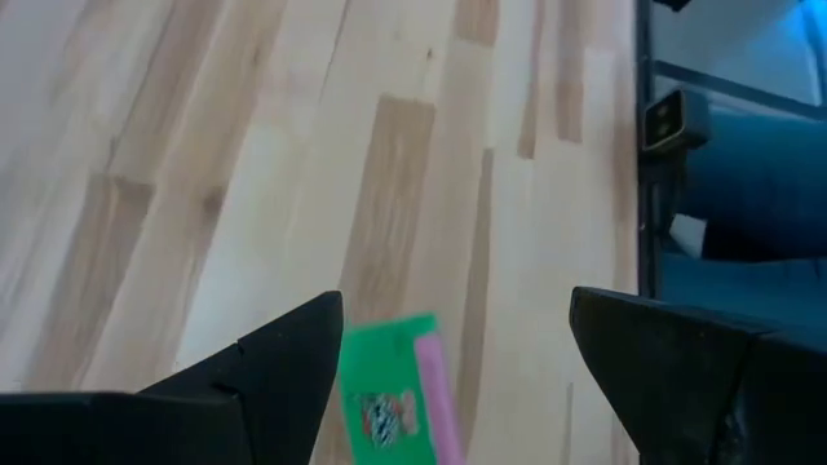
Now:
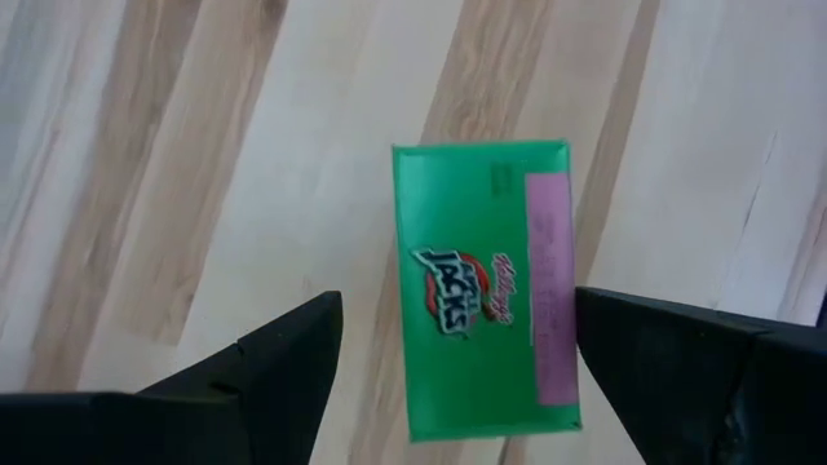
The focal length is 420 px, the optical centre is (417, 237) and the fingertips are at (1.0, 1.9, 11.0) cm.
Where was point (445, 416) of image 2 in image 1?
out of view
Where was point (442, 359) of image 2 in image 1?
out of view
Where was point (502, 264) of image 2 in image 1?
[408, 398]
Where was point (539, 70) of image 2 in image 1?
[418, 239]
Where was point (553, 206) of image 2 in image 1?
[433, 354]
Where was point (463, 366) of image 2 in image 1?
out of view
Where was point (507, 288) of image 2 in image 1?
[413, 411]
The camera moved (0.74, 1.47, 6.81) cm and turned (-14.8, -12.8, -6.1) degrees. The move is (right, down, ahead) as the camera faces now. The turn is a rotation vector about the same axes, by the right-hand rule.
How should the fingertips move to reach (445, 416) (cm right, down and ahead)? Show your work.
Same point in image 1: out of view, so can't triangulate
Depth by eye ≈ 9.7 cm
Right of the camera = (x - centre x) × depth / focal length = (445 - 417) × 9.7 / 420 = 0.6 cm
Down from the camera = (y - centre y) × depth / focal length = (416 - 237) × 9.7 / 420 = 4.1 cm
From the fingertips = (right, down, depth) - fingertips = (0.6, 4.1, 9.7) - (1.0, 1.9, 11.0) = (-0.4, 2.2, -1.3) cm
Would the fingertips close on that exact spot? maybe
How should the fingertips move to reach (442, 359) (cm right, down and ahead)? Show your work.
Same point in image 1: out of view, so can't triangulate
Depth by eye ≈ 9.6 cm
Right of the camera = (x - centre x) × depth / focal length = (442 - 417) × 9.6 / 420 = 0.6 cm
Down from the camera = (y - centre y) × depth / focal length = (359 - 237) × 9.6 / 420 = 2.8 cm
From the fingertips = (right, down, depth) - fingertips = (0.6, 2.8, 9.6) - (1.0, 1.9, 11.0) = (-0.4, 0.9, -1.4) cm
Would the fingertips close on that exact spot? yes
